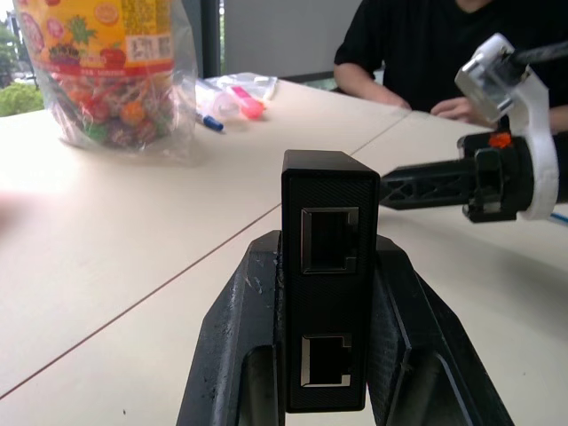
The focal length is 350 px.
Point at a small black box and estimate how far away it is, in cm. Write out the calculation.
Location: (327, 294)
Edge pixels: (283, 281), (372, 281)
Apparent size = 372 − 283 = 89 px
Actual size ≈ 1.9 cm
Distance = focal length × actual size ÷ apparent size = 350 × 1.9 ÷ 89 = 7.5 cm
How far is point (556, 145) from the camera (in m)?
0.196
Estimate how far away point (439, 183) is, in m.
0.217
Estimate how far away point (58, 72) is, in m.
0.322
